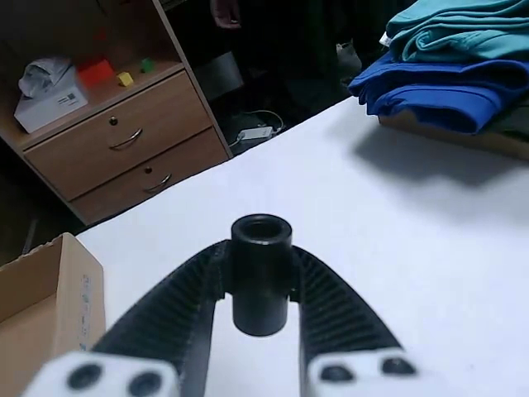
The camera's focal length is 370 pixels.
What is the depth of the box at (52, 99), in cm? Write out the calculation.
Real size ≈ 19.7 cm
Edge pixels: (18, 120), (80, 84)
Apparent size = √((80 - 18)² + (120 - 84)²) = 72 px
Depth = focal length · real size / apparent size = 370 · 19.7 / 72 = 101.2 cm
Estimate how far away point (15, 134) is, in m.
1.057
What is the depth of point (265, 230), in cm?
12.0
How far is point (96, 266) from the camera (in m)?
0.343
